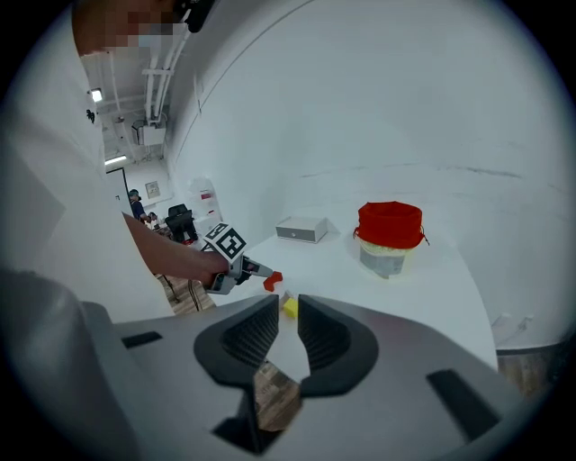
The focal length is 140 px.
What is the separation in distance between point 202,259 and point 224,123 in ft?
3.94

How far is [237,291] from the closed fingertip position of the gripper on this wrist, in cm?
36.3

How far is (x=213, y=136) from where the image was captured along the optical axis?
3.485 ft

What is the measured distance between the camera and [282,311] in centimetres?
30.5

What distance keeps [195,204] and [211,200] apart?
193mm

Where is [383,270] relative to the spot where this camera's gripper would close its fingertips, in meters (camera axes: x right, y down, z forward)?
(0.271, 0.058, 0.217)

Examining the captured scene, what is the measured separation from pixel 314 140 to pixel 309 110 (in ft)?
0.50

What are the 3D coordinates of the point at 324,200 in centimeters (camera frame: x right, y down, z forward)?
(17.8, -14.9, 65.4)

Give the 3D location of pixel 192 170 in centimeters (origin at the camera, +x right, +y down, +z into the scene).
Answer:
(-146.0, -90.8, 171.4)

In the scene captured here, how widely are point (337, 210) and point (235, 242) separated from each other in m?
0.51

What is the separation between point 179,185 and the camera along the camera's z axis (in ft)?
8.42

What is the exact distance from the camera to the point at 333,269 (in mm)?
426

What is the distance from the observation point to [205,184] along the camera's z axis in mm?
1380

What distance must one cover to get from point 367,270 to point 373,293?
0.08 meters

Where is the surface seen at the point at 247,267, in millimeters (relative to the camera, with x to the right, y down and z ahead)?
(-104, 94, 327)

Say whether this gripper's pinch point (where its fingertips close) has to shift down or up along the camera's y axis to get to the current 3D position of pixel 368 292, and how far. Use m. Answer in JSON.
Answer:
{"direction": "down", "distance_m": 0.108}

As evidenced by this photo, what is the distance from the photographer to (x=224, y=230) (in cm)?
28.0

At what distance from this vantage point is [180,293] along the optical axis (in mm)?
1425

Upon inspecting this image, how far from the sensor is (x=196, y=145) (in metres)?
1.36

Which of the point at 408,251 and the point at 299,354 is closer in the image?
the point at 299,354

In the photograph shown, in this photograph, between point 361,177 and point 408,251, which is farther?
point 361,177

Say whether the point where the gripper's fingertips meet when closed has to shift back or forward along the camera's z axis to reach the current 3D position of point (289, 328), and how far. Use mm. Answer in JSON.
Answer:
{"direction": "forward", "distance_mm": 155}

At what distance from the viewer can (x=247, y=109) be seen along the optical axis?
713mm

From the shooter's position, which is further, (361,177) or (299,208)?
(299,208)

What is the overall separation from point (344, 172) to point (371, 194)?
148mm

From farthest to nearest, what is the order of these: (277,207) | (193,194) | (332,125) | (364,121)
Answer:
(193,194) → (277,207) → (332,125) → (364,121)

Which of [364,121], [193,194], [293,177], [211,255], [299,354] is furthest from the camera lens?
[193,194]
